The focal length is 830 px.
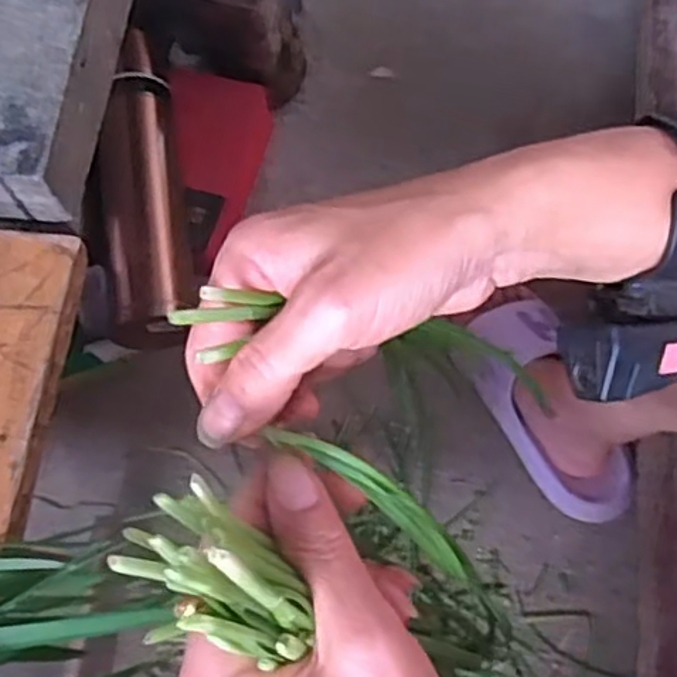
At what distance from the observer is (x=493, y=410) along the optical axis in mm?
854

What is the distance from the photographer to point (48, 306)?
1.076 ft

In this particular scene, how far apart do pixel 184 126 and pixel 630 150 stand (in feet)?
2.248

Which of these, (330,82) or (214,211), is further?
(330,82)

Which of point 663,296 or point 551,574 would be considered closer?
point 663,296

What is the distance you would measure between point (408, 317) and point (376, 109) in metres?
0.778

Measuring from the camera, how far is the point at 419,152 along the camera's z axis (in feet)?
3.213

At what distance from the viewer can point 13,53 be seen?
335 mm

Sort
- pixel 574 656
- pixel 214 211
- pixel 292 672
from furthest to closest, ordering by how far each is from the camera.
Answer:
pixel 214 211 > pixel 574 656 > pixel 292 672

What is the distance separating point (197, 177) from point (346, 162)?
0.187 meters

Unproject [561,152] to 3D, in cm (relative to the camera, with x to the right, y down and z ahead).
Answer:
(7.3, -6.1, 27.3)

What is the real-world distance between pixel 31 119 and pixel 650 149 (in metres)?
0.230

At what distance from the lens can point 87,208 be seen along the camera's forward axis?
0.796 m

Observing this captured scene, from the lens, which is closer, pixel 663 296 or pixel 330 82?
pixel 663 296

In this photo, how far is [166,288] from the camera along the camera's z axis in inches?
30.44

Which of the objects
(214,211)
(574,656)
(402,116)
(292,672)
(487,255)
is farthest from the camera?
(402,116)

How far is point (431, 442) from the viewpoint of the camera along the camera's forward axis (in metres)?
0.853

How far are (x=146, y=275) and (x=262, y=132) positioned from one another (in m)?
0.245

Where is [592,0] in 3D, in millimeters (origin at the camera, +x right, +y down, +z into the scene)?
(314, -418, 1028)

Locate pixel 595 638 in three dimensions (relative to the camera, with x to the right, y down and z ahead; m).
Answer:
(0.240, 0.280, 0.785)

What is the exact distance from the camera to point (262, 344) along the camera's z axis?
10.14 inches

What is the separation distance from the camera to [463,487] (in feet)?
2.754

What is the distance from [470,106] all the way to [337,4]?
218mm
